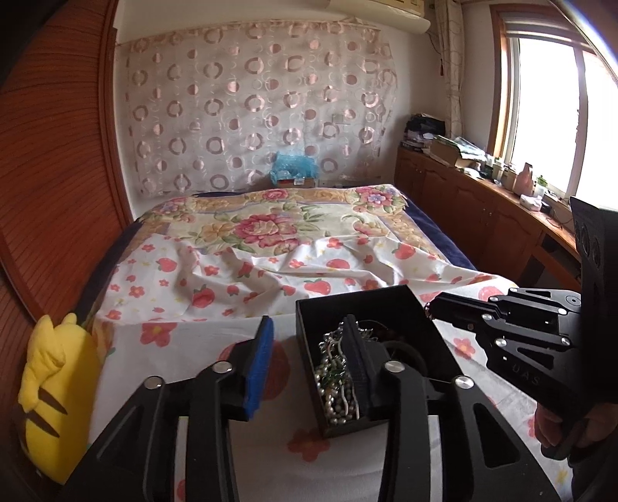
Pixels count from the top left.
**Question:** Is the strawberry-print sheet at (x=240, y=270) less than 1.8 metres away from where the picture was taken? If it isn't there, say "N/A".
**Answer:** Yes.

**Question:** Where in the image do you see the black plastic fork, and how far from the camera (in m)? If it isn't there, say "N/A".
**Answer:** N/A

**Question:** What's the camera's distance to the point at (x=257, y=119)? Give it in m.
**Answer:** 1.590

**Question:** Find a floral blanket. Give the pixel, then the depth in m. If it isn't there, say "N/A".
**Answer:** (x=270, y=220), 1.068 metres

